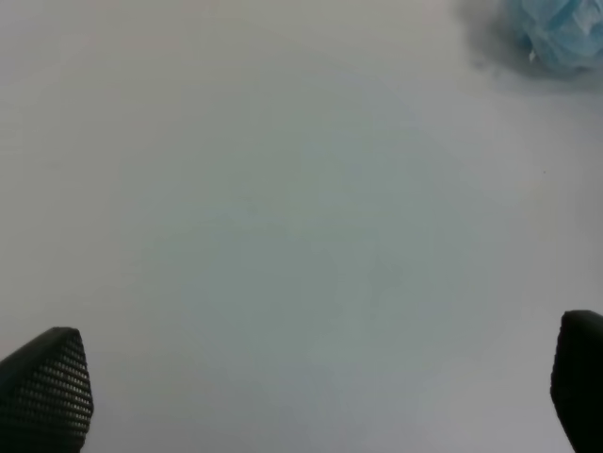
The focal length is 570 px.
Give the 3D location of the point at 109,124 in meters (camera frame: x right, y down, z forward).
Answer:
(-0.158, -0.084, 0.469)

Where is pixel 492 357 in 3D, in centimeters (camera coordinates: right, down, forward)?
(12.6, 8.6, 38.7)

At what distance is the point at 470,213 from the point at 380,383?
0.160 metres

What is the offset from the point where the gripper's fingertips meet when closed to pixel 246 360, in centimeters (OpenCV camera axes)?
(-4.1, 5.7, 25.1)

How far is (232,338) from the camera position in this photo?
0.378 m

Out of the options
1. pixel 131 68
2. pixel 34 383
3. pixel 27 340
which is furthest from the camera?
pixel 131 68

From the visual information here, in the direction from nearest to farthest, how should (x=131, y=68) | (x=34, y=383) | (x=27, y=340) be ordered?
(x=34, y=383) → (x=27, y=340) → (x=131, y=68)

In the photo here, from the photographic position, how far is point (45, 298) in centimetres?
38.2

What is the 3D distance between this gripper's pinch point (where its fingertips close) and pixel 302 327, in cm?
27.0

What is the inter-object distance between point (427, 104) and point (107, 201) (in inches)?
11.17

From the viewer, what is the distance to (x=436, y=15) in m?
0.583

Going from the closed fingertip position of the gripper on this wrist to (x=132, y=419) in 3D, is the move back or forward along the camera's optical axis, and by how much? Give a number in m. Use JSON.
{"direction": "forward", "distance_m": 0.225}

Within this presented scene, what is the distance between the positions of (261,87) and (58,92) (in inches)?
6.64

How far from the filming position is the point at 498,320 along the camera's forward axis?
1.320ft

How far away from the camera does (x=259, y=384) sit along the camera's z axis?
36.3 cm

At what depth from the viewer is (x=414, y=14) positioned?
1.905ft

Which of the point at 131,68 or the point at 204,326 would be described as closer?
the point at 204,326

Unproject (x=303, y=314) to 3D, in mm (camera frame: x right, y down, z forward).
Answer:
(0, 59, 392)

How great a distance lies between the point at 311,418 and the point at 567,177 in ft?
0.964

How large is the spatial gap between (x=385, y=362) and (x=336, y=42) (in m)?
0.315

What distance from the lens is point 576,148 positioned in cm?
49.9

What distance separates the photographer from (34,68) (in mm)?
495

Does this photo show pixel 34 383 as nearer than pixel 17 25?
Yes

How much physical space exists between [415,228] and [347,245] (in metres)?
0.057

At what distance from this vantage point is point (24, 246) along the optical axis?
0.401 meters

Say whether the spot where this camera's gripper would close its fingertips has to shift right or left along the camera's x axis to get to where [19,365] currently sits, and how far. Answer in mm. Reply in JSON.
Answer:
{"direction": "left", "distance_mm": 52}
